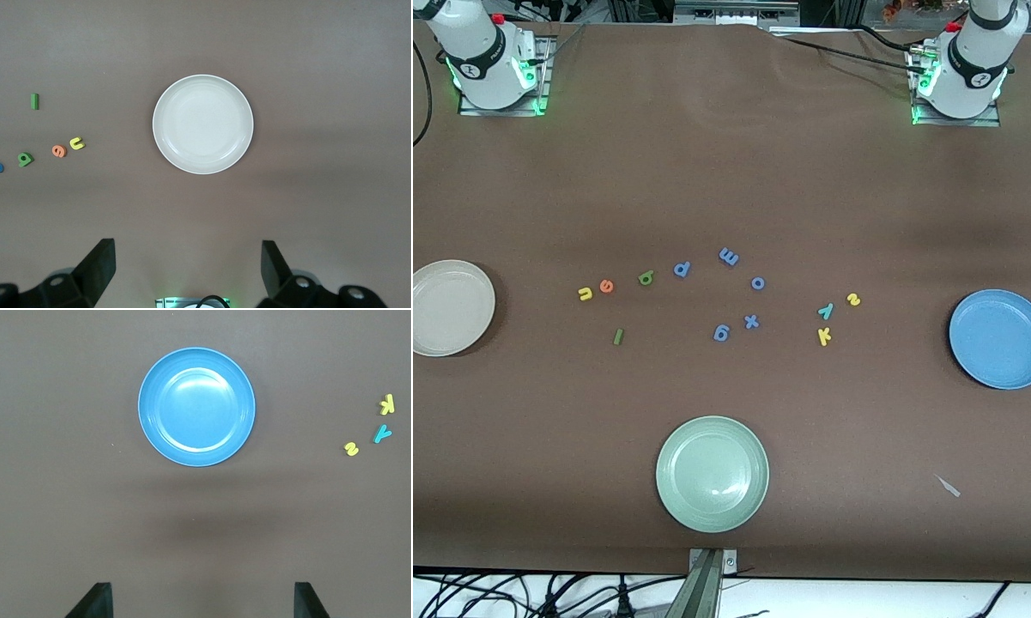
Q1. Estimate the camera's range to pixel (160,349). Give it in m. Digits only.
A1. 0.533

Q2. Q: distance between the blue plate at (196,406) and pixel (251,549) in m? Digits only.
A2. 0.291

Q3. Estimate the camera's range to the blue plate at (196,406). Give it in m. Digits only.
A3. 0.542

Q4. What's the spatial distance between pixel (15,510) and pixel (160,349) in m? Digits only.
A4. 0.410

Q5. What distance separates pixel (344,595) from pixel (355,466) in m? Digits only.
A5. 0.271

